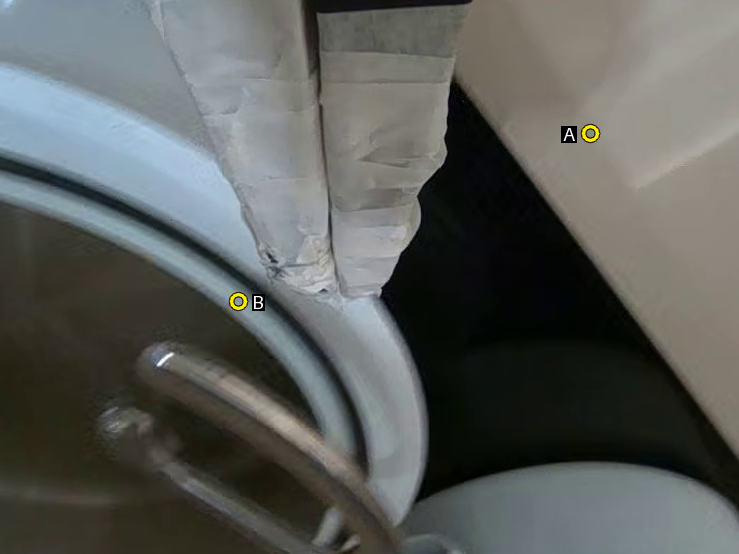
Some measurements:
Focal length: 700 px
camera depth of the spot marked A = 30.4 cm
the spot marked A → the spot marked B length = 18.4 cm
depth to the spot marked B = 20.3 cm
